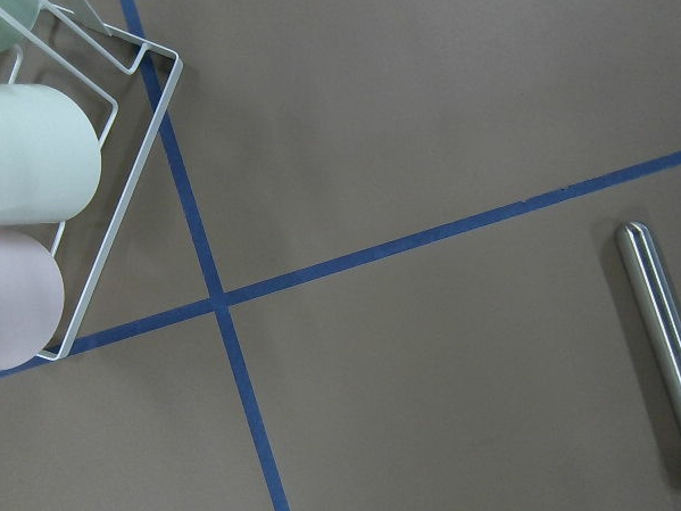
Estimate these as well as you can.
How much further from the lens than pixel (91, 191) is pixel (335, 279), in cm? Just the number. 8.9
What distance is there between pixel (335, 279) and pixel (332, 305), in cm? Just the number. 1.9
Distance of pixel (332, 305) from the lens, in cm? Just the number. 38.0
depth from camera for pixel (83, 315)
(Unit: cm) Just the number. 36.8
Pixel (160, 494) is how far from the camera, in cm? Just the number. 36.4
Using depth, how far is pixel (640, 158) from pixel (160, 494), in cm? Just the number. 42.7
